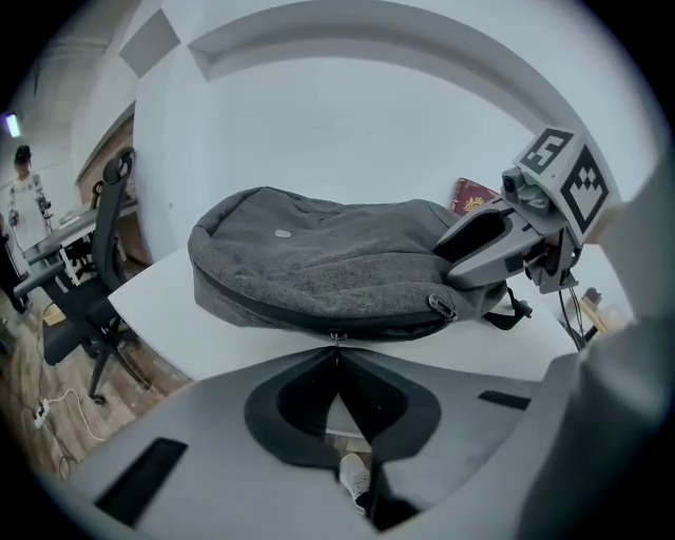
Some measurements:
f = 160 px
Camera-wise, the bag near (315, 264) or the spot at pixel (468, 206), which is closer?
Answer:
bag near (315, 264)
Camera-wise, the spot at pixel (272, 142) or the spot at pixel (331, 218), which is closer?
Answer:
spot at pixel (331, 218)
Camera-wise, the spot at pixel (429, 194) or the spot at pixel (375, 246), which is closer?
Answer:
spot at pixel (375, 246)
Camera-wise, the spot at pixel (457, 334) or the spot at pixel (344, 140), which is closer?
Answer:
spot at pixel (457, 334)
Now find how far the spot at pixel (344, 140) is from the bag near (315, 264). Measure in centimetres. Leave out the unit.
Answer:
54.1
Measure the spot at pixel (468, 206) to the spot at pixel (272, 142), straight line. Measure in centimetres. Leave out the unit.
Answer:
75.5
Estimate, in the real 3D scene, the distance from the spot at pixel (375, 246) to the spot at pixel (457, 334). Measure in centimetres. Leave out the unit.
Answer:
13.5
